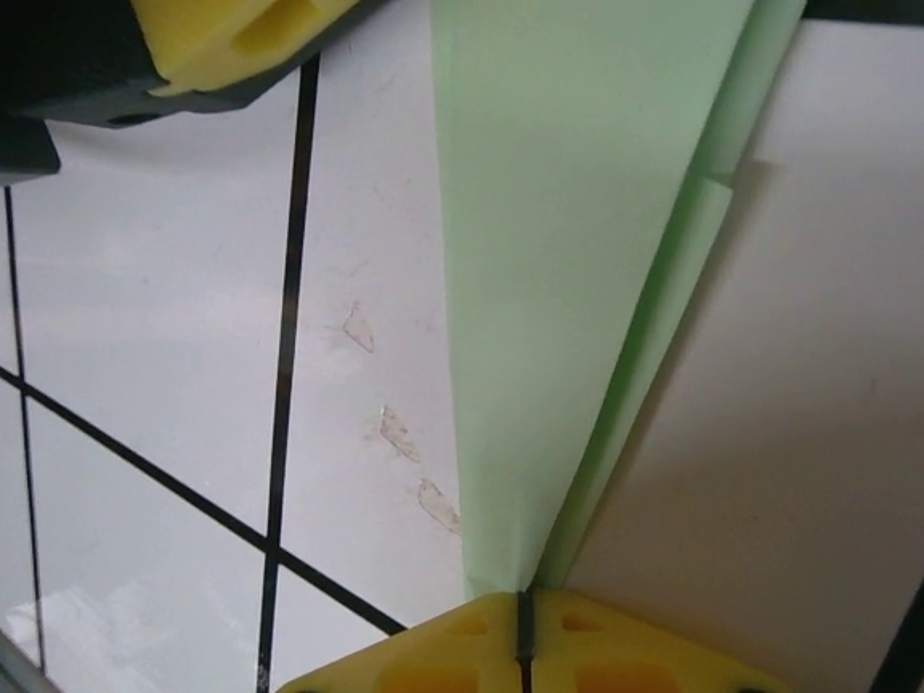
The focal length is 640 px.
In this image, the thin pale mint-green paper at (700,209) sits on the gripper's right.
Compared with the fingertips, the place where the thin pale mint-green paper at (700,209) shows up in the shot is higher.
